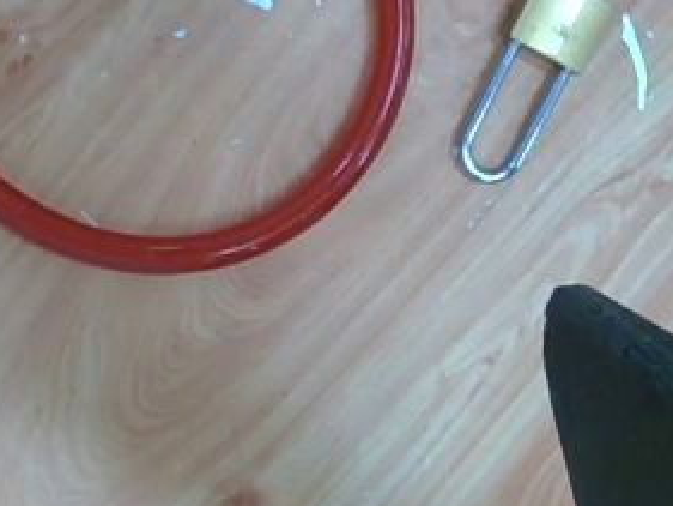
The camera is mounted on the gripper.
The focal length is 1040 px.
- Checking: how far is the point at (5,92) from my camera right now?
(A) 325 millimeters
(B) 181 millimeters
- A
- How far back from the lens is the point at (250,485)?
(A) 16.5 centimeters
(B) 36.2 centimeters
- B
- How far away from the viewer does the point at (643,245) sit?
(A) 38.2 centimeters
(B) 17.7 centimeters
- A
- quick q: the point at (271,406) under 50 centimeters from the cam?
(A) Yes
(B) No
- A
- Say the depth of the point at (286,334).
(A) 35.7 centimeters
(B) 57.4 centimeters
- A
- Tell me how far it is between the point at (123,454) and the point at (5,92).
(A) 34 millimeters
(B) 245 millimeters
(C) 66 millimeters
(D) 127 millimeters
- D
